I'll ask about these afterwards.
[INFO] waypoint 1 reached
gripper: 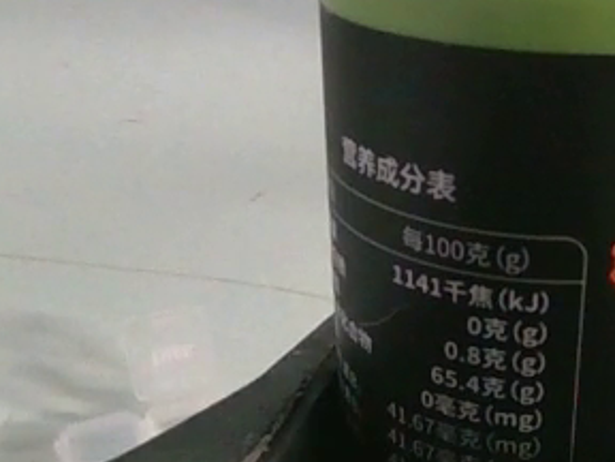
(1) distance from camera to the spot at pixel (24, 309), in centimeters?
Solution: About 39.6 cm from the camera.
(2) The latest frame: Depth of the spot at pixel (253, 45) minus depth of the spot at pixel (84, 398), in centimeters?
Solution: By about 6.6 cm.
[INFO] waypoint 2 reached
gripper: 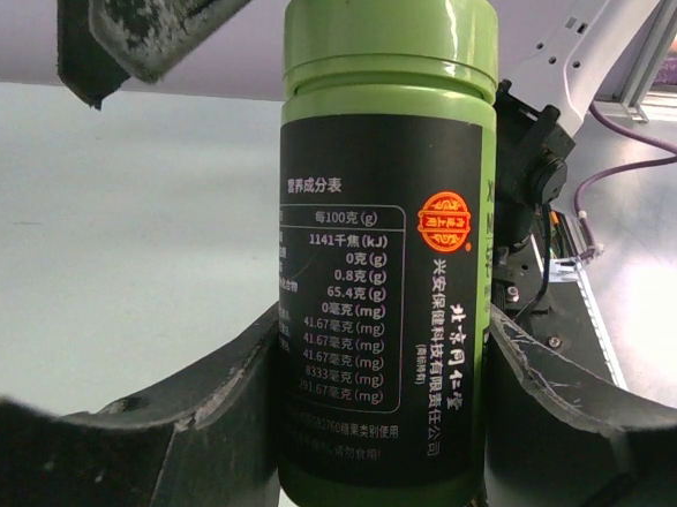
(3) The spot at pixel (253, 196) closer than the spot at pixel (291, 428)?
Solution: no
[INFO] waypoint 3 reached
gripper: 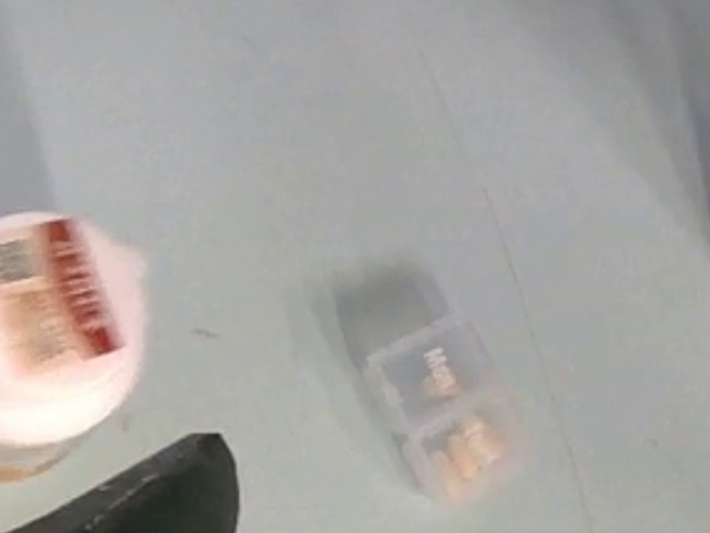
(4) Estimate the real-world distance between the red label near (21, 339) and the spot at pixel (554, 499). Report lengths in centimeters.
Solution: The distance is about 21.8 cm.
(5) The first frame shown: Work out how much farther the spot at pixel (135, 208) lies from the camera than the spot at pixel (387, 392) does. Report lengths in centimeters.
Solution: About 31.5 cm.
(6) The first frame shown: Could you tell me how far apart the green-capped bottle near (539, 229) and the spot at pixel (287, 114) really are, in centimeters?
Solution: Roughly 36.0 cm in a straight line.
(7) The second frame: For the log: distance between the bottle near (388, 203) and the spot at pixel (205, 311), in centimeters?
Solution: Approximately 35.9 cm.
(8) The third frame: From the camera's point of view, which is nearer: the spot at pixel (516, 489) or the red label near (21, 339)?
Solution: The nearer one is the red label near (21, 339).
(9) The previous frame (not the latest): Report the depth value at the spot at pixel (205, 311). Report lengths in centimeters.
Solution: About 42.8 cm.
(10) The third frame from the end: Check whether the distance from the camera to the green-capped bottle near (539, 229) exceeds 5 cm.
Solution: yes
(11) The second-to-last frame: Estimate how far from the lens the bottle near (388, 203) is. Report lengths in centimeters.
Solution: 9.4 cm from the camera.
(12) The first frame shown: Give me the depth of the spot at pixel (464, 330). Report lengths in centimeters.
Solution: Approximately 8.9 cm.
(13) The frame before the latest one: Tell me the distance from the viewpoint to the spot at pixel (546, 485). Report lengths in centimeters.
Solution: That's 7.5 cm.
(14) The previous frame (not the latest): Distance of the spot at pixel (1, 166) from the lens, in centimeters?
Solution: That's 55.5 cm.
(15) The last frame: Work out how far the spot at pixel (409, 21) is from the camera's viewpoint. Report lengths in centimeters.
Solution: It's about 42.3 cm away.
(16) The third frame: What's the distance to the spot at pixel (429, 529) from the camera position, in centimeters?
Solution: It's 36.2 cm away.
